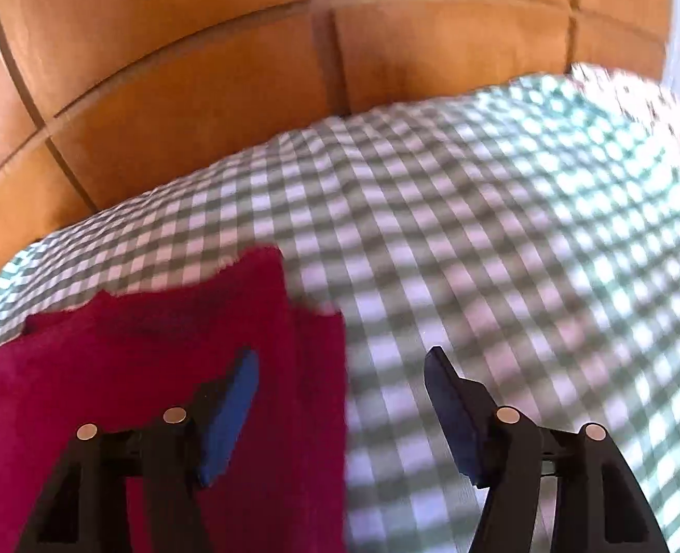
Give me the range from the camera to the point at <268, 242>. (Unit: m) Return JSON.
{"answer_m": 0.224}
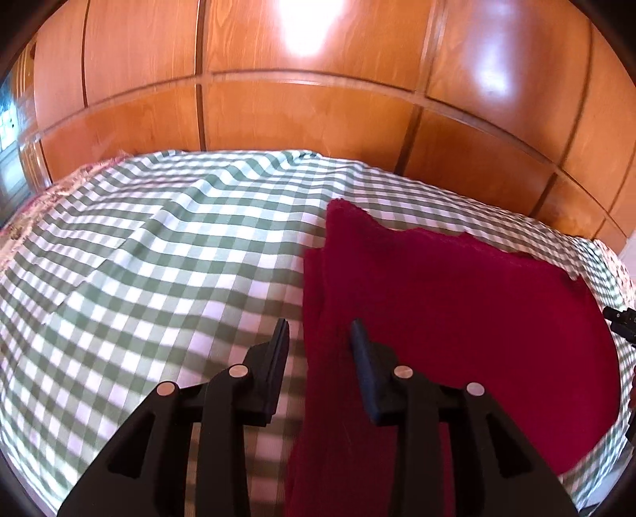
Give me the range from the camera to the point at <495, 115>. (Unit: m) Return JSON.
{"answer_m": 0.296}
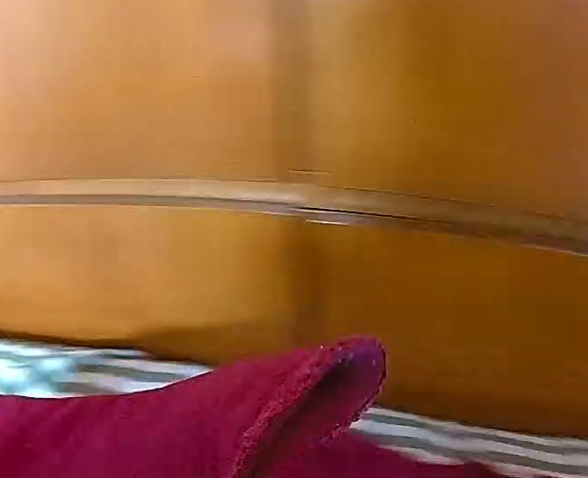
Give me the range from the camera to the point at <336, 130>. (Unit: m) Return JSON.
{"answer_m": 0.350}
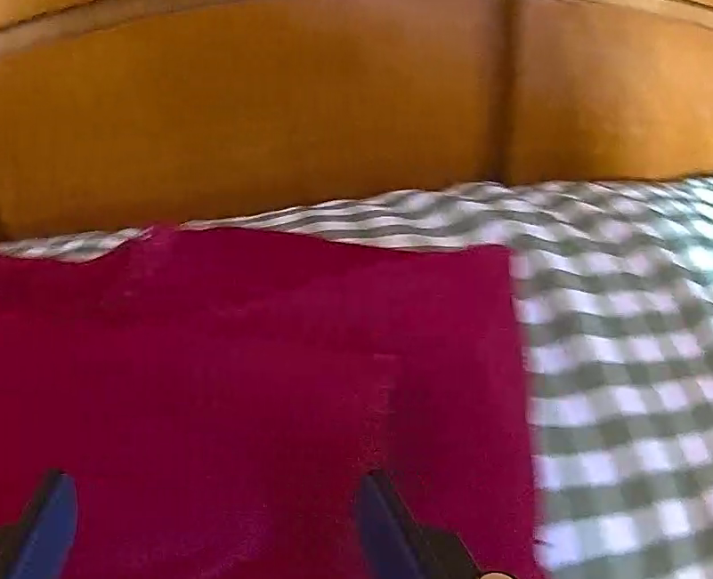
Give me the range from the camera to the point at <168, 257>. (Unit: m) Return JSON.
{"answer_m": 0.242}
